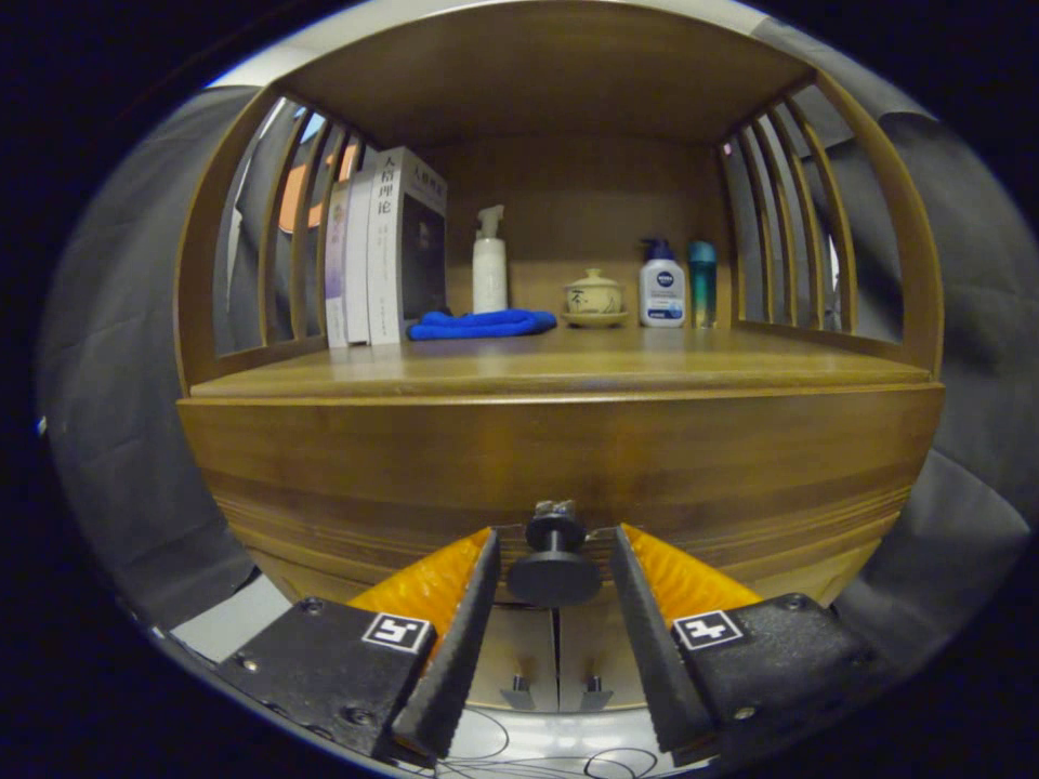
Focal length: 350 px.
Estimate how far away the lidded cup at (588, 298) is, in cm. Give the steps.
Actual size ≈ 7.1 cm
Edge pixels: (565, 298), (623, 298)
Size in the image = 623 - 565 = 58 px
Distance = focal length × actual size / size in the image = 350 × 7.1 / 58 = 42.8 cm
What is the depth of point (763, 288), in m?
0.38
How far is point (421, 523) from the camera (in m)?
0.15
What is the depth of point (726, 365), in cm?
15.0
